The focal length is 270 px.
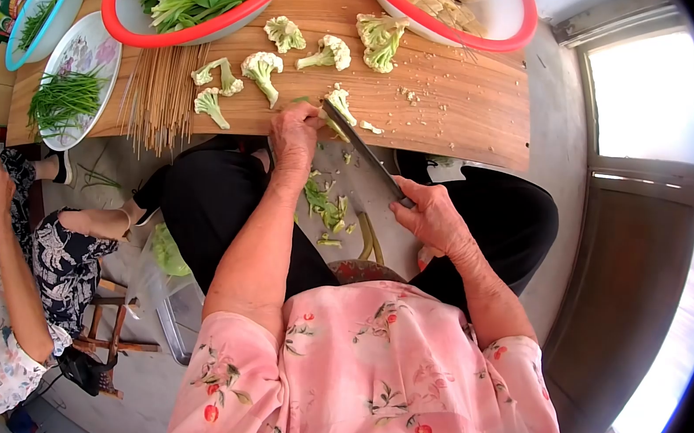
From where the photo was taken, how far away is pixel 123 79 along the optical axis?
358mm

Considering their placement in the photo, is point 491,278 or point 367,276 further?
point 367,276

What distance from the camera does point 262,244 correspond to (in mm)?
295

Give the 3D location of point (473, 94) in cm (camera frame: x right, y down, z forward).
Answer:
(25.1, -23.0, 44.2)

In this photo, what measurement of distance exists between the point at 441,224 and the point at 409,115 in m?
0.22

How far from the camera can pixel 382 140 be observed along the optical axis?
44.1cm

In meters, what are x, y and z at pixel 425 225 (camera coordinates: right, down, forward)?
(0.098, 0.012, 0.325)

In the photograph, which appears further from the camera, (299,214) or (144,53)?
(299,214)

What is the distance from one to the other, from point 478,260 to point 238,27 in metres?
0.52

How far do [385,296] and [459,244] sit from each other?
0.359ft

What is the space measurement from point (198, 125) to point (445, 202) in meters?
0.41

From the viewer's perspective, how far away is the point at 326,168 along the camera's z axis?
734 mm

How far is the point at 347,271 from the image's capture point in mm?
491

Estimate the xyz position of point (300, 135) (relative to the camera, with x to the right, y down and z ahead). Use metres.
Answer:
(-0.061, -0.109, 0.347)

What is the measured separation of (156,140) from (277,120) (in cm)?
25.2

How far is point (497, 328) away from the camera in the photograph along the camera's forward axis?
0.30 m

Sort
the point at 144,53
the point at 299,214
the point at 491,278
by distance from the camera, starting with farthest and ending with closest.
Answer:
1. the point at 299,214
2. the point at 144,53
3. the point at 491,278

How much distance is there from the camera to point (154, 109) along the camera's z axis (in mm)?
370

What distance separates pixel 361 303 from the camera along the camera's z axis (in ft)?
1.06

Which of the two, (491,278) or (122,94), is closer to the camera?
(491,278)

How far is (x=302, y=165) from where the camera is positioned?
1.143 ft

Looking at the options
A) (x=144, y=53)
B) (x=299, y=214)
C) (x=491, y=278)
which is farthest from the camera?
(x=299, y=214)

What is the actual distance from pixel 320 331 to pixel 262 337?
0.06m
